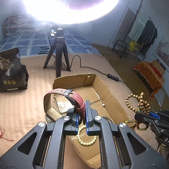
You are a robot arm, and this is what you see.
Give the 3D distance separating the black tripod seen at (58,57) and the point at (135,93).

110.1 centimeters

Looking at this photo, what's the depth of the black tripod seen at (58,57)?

22.9 centimeters

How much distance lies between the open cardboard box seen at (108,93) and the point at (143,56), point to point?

294.5 centimeters

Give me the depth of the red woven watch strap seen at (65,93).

9.1 centimeters

